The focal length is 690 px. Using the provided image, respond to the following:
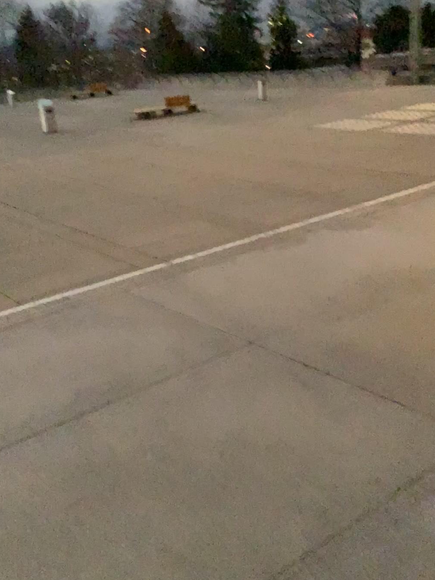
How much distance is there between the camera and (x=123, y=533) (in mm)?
2431

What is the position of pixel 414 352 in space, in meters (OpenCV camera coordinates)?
(1.02, 0.32, 3.58)

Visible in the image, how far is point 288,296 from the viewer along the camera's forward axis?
4.54 metres

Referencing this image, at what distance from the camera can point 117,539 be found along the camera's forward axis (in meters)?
2.40

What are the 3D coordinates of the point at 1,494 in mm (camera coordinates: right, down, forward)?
(-846, 797, 2713)

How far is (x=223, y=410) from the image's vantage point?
319 centimetres

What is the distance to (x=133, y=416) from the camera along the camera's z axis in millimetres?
3204

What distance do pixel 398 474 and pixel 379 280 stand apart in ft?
7.30

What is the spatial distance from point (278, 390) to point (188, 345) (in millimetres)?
766

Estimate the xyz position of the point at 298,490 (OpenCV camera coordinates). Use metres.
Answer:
(0.30, 0.74, 2.57)

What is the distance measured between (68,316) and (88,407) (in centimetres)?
132

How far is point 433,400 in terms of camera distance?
3090 mm

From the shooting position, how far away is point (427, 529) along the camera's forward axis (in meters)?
2.30

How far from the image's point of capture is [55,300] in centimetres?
488

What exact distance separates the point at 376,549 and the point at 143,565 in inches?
29.7

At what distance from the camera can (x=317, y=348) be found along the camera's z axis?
3.74 meters
